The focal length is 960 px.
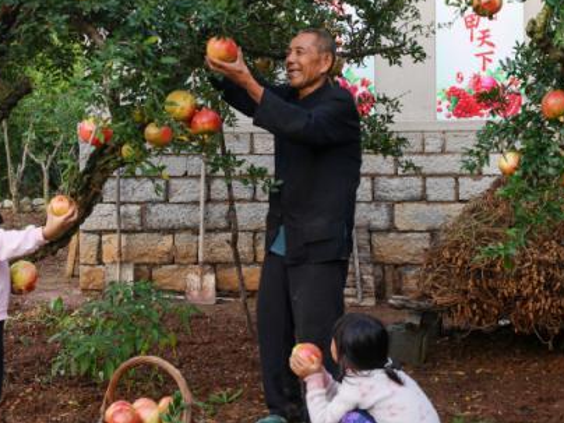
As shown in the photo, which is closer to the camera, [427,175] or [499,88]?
[499,88]

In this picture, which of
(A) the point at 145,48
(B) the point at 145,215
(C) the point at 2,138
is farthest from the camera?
(C) the point at 2,138

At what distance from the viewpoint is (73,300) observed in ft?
26.5

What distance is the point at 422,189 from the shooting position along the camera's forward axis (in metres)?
8.16

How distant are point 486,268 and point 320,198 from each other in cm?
181

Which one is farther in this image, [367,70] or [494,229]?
[367,70]

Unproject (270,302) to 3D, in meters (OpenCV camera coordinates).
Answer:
(-0.05, 0.41, 4.31)

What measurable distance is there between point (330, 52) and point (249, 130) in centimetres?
403

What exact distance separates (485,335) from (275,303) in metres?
2.46

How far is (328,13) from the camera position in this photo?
5.18 m

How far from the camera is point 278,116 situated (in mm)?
3775

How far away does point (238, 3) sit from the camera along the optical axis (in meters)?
3.83

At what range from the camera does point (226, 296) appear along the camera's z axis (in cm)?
816

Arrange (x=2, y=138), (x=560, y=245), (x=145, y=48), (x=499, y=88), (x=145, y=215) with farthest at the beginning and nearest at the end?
(x=2, y=138) > (x=145, y=215) > (x=560, y=245) > (x=499, y=88) > (x=145, y=48)

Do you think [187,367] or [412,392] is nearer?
[412,392]

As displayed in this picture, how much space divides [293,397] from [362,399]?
1036 millimetres

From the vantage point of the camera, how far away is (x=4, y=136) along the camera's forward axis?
12.8 meters

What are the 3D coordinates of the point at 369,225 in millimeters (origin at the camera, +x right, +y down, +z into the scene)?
(743, 118, 8194)

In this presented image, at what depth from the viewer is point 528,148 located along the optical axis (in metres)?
3.62

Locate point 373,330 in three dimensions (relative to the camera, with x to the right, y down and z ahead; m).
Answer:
(0.32, 0.41, 3.37)

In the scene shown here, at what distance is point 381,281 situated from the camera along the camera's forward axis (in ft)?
27.0

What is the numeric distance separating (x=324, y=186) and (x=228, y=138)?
4.07m

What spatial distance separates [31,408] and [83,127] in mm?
1855
